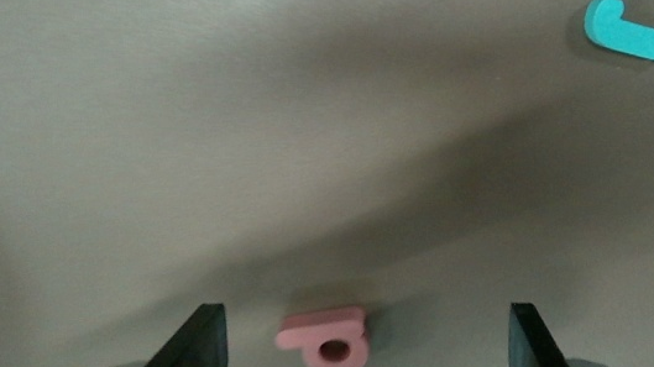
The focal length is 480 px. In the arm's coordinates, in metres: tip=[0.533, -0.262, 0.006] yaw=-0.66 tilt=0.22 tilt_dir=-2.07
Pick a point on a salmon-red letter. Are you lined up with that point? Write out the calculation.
Salmon-red letter: pixel (329, 340)
Where the gripper would land: (370, 291)
Offset right in the picture ≈ -0.016 m
Offset up in the picture ≈ -0.020 m
Picture right, in the arm's axes = (cos(yaw), sin(yaw)) = (cos(-0.66), sin(-0.66)) = (0.790, -0.613)
Picture up, in the arm's axes = (-sin(yaw), cos(yaw)) = (0.613, 0.790)
Move = offset right · picture right + offset up · picture up = -0.016 · (0.790, -0.613) + (-0.020) · (0.613, 0.790) = (-0.025, -0.006) m
Target = tip + move = (0.533, -0.262) + (-0.025, -0.006) = (0.508, -0.268) m
Length of the move = √((-0.025)² + (-0.006)²) = 0.026 m
Lined up (within 0.02 m)? 0.026 ≥ 0.02, so no
